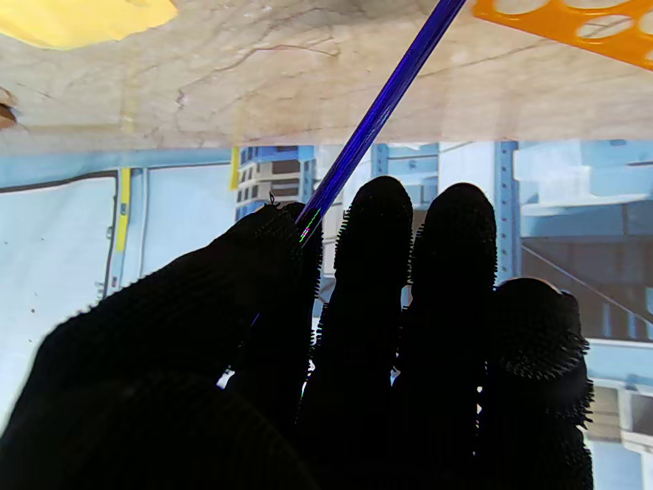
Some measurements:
By my estimate, point <294, 86> is 33.1 cm from the camera.
Point <543, 135> is farther from the camera than point <566, 65> by 13.5 cm.
As the crow flies, point <566, 65> to point <612, 107> is 9.5 cm.
Measured from the camera, point <356, 173> is 48.6 cm away.
